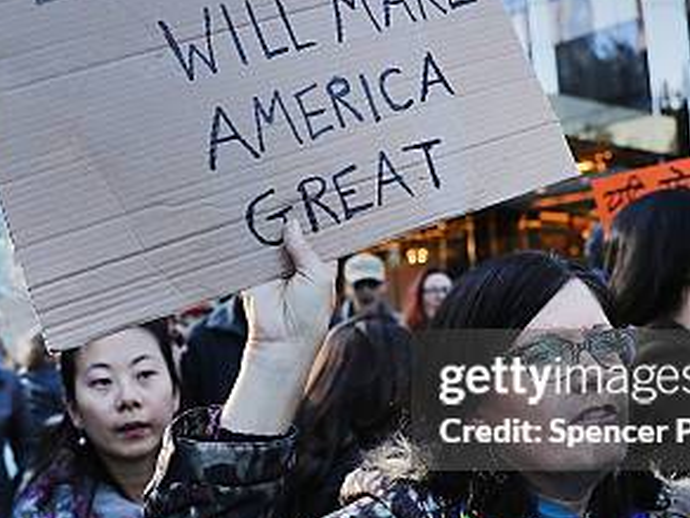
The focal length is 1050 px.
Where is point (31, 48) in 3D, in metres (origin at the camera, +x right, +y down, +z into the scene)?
(-0.43, -0.29, 1.43)

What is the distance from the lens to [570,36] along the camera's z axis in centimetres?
2341

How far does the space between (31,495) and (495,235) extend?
51.5 ft

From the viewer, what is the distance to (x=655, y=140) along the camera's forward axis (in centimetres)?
2207

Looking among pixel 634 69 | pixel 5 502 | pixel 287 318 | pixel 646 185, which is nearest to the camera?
pixel 287 318

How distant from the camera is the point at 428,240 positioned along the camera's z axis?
63.0ft

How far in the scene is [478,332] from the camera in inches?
68.4

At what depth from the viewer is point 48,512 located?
250 centimetres

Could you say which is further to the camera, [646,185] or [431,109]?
[646,185]

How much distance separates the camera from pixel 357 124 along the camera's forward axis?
5.21 feet

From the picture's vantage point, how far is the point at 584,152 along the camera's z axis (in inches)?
612

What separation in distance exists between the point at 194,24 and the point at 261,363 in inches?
20.8

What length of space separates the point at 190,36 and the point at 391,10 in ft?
1.12

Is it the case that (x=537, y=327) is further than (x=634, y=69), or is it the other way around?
(x=634, y=69)

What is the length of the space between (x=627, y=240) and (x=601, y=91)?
68.1 feet

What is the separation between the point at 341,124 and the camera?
1.58m

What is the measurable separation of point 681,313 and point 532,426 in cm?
155

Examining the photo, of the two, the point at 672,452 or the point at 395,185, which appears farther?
the point at 672,452

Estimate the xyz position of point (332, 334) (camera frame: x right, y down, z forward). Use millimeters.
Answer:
(-36, 202, 2822)

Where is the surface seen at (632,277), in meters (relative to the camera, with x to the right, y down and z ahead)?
(0.82, 0.05, 3.08)

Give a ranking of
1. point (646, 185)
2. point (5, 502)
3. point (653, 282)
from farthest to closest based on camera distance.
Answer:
1. point (646, 185)
2. point (5, 502)
3. point (653, 282)

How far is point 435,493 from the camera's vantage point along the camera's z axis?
161cm

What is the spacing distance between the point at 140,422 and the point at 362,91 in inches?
49.9
